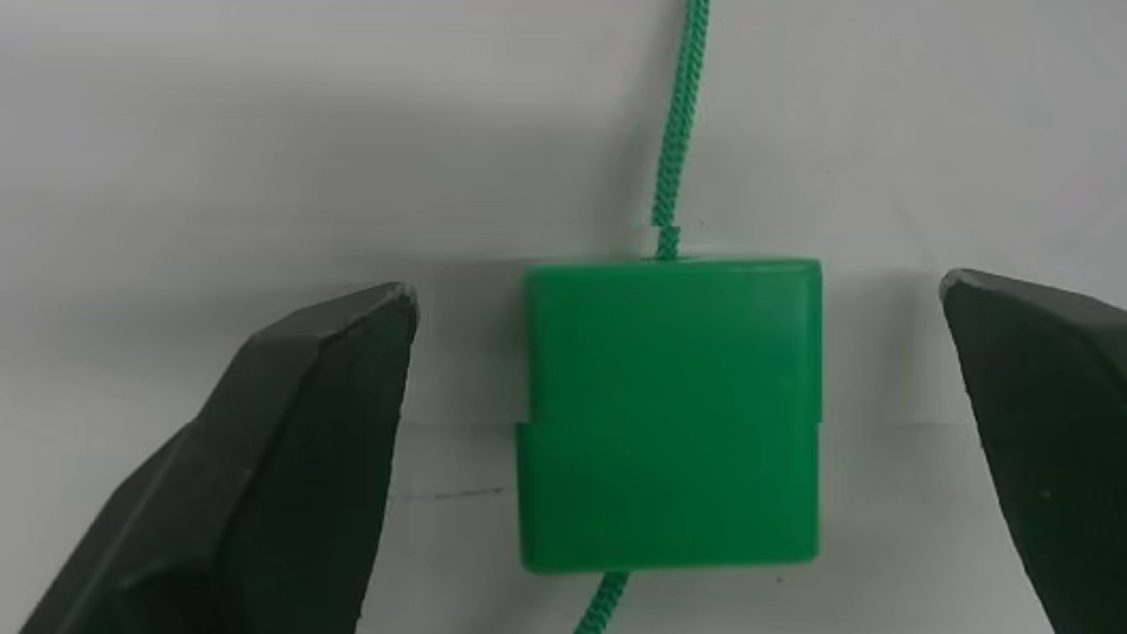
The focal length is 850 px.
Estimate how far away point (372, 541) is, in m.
0.081
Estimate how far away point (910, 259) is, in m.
0.118
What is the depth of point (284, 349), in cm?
7.2
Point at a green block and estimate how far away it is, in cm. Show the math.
Location: (669, 410)
Edge pixels: (667, 263), (672, 569)
Span in pixels = √((672 - 667)² + (569 - 263)²) = 306 px
True span ≈ 3.3 cm
Depth = focal length · true span / span in pixels = 850 · 3.3 / 306 = 9.2 cm
